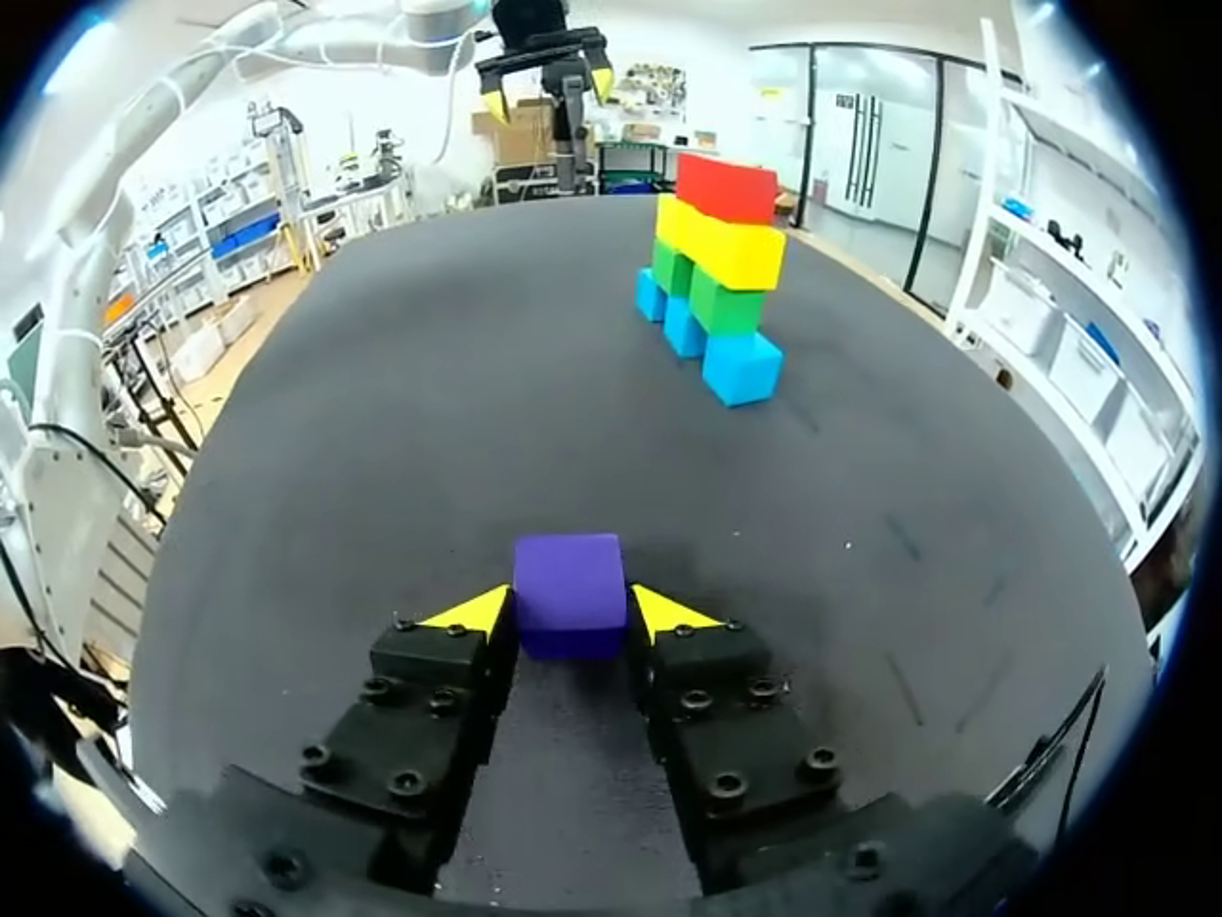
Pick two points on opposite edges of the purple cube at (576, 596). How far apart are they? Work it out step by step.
Real size ≈ 2.7 cm
Edge pixels: (516, 598), (625, 595)
Apparent size = √((625 - 516)² + (598 - 595)²) = 109 px
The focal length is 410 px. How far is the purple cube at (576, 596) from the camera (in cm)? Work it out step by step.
Depth = focal length × real size / apparent size = 410 × 2.7 / 109 = 10.2 cm
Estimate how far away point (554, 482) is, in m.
0.17
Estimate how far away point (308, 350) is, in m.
0.27
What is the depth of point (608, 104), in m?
3.16
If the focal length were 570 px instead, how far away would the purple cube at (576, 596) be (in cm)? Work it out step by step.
Depth = focal length × real size / apparent size = 570 × 2.7 / 109 = 14.1 cm
